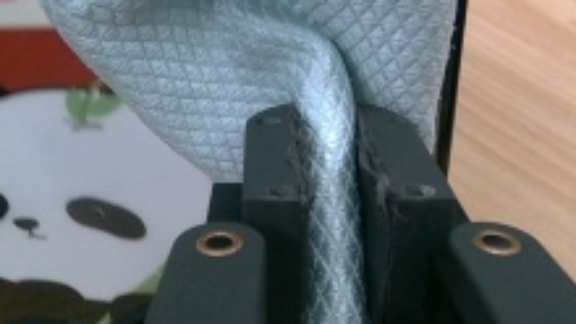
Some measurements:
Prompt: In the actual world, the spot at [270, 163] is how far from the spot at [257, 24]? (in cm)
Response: 2.4 centimeters

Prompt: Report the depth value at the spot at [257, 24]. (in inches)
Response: 3.6 inches

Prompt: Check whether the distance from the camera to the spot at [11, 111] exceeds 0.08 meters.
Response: Yes

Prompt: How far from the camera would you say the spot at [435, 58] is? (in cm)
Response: 9.2 centimeters

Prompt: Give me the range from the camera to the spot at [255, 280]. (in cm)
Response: 6.4 centimeters

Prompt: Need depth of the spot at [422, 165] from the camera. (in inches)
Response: 3.2 inches

